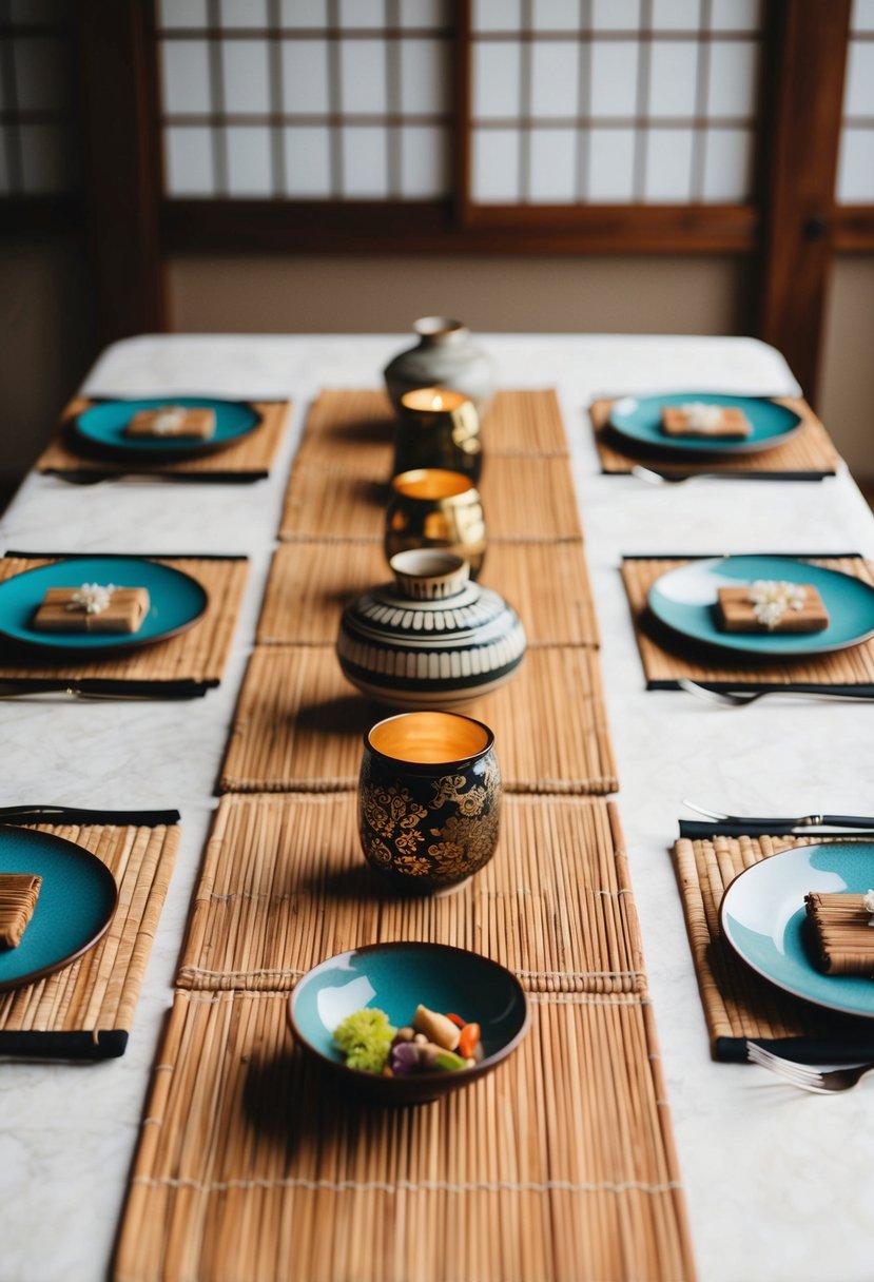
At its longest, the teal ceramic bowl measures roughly 14 centimetres.
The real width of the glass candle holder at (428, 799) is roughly 9 centimetres.
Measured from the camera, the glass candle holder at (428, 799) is 135 centimetres away.
